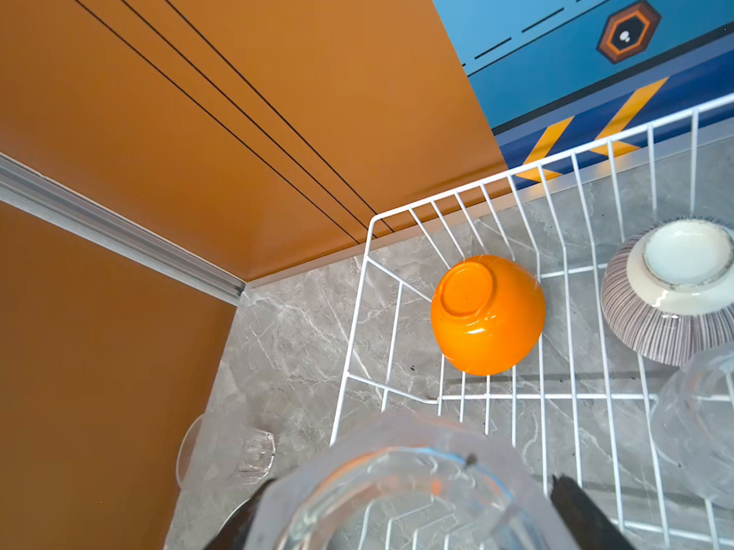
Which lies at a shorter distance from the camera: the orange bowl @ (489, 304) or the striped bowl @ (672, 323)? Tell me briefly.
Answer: The striped bowl is closer.
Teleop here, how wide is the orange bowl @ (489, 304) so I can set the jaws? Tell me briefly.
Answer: That'd be about 4.0 inches.
